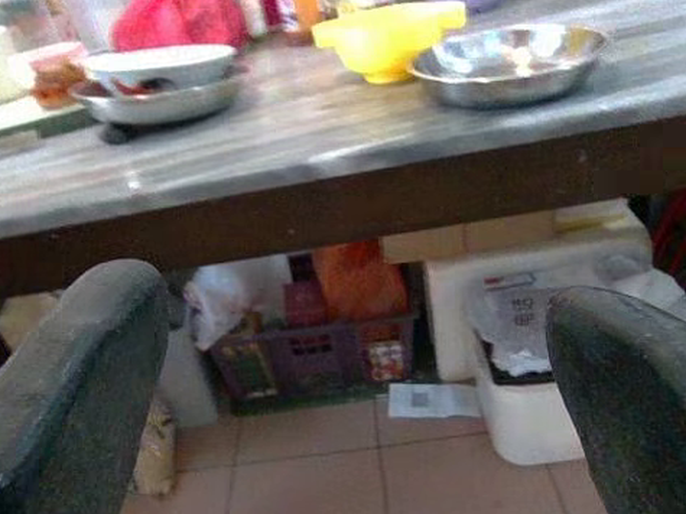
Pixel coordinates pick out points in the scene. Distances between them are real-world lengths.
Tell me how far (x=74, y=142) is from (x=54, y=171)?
0.266ft

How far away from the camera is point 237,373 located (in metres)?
1.179

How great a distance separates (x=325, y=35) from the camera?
561 millimetres

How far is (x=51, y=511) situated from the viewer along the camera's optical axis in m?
0.060

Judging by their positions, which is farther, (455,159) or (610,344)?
(455,159)

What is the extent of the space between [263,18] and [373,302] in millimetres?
536

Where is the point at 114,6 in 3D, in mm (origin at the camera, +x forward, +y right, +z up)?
(953, -374, 411)

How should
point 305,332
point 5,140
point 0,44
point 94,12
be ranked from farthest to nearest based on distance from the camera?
1. point 305,332
2. point 94,12
3. point 0,44
4. point 5,140

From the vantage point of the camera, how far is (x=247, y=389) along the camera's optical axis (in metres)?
1.207

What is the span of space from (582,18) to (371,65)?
0.263 m

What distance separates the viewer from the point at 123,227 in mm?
470

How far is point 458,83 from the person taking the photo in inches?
16.97

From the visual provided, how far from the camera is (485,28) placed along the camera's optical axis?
68.9 centimetres

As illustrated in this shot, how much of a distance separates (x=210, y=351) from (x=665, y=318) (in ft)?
3.721

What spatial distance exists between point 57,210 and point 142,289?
416mm

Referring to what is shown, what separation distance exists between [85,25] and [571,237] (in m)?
0.891

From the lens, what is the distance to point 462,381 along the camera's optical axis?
3.815 feet

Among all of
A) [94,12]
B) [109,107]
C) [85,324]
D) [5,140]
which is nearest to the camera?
[85,324]

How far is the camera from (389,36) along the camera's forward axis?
522mm

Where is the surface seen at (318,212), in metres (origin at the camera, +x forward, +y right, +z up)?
(0.477, -0.020, 0.036)

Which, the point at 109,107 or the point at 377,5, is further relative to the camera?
the point at 377,5

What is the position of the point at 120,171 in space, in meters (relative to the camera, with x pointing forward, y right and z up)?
(0.498, -0.190, 0.074)

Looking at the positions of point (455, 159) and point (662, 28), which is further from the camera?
point (662, 28)
